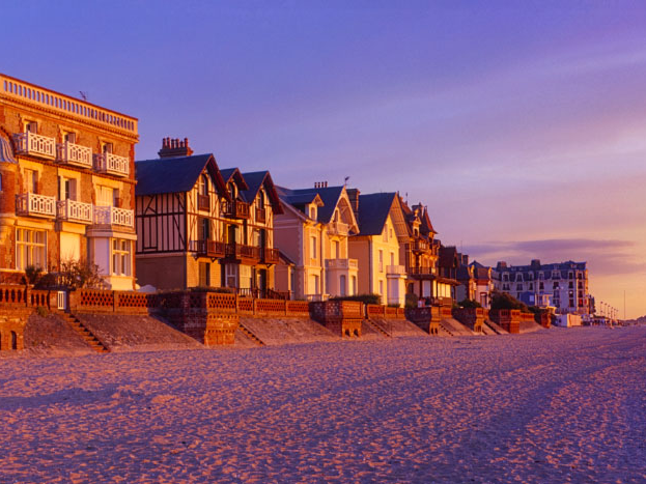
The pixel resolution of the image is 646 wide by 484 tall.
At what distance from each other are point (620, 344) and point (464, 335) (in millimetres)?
15418

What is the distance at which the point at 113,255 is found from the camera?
38675 millimetres

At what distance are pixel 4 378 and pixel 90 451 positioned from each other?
7570 mm

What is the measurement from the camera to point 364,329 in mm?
43447

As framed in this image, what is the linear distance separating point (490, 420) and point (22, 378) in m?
7.94

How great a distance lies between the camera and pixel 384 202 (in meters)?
67.2

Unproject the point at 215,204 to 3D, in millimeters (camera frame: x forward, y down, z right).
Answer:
(45327, -1650, -4737)

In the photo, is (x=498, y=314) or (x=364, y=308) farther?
(x=498, y=314)

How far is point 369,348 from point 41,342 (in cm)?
1102

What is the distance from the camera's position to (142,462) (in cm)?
849

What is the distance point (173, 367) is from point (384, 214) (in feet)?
153

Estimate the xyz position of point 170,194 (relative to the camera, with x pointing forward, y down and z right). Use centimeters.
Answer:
(4290, -199, -633)

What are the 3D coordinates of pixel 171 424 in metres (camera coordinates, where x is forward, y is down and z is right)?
(10.96, 1.95, -1.61)

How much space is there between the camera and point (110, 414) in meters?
11.9

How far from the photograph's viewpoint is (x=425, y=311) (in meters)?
52.6

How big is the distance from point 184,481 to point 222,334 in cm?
2333

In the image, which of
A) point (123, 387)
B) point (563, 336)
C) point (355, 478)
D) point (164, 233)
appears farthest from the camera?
point (563, 336)

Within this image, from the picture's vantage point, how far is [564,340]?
4833 cm

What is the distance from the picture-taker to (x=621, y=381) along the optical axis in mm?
17808

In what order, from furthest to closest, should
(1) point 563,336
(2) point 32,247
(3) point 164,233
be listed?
(1) point 563,336 → (3) point 164,233 → (2) point 32,247

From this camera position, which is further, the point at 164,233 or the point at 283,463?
the point at 164,233

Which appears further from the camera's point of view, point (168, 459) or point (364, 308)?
point (364, 308)

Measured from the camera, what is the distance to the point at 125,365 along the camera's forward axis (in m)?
20.0
